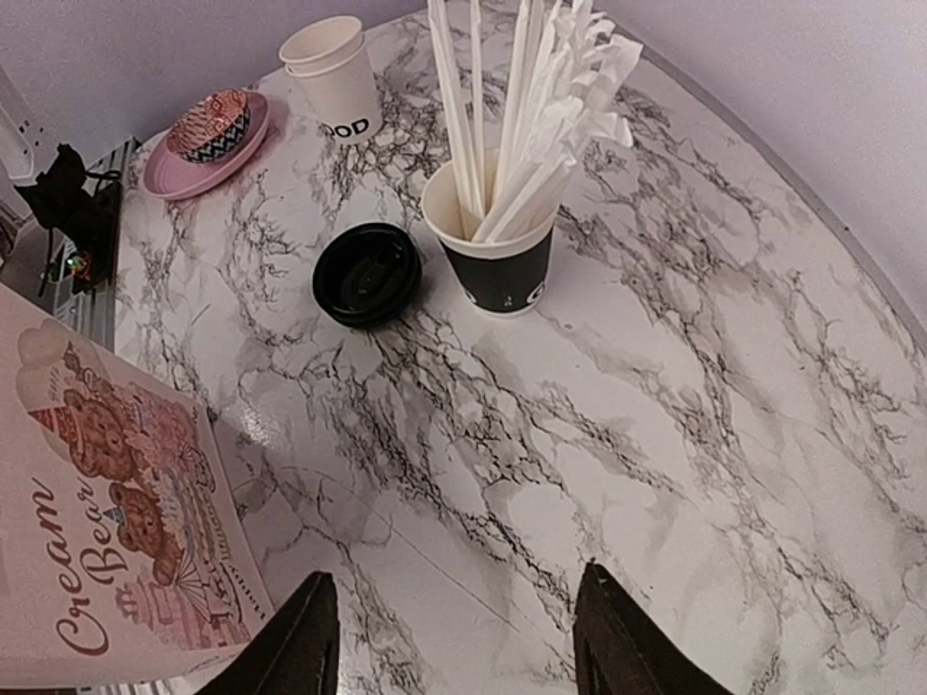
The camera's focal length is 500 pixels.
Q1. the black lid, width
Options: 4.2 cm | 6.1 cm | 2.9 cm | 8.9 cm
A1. 8.9 cm

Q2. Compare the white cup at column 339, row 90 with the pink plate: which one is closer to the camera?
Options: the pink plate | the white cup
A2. the white cup

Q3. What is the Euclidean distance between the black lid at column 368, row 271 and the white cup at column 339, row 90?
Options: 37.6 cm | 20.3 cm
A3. 20.3 cm

